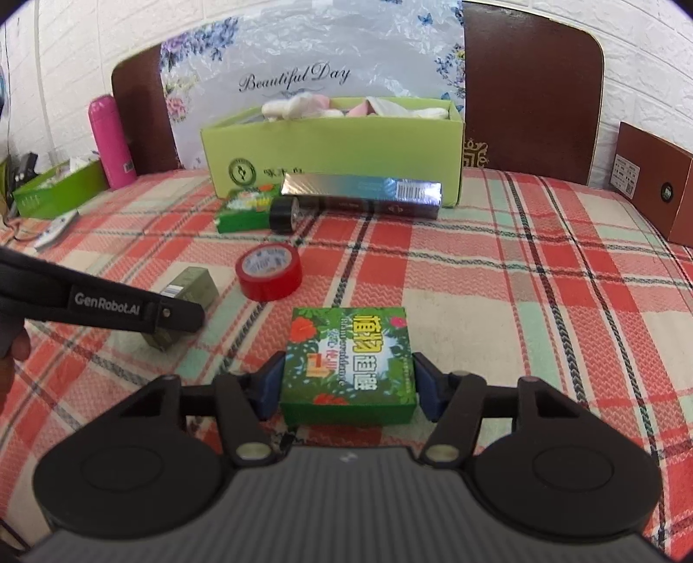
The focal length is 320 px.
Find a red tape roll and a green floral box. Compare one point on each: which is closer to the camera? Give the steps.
Red tape roll: pixel (268, 270), depth ≈ 21.4 cm
Green floral box: pixel (347, 368), depth ≈ 12.7 cm
Compare the depths: 12.7 < 21.4
Closer to the camera: green floral box
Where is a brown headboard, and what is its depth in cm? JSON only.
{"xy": [535, 71], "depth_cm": 30.5}
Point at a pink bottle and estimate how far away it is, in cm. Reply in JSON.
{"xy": [104, 118], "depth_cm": 40.7}
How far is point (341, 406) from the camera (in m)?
0.115
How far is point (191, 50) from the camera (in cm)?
37.1
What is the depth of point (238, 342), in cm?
18.5
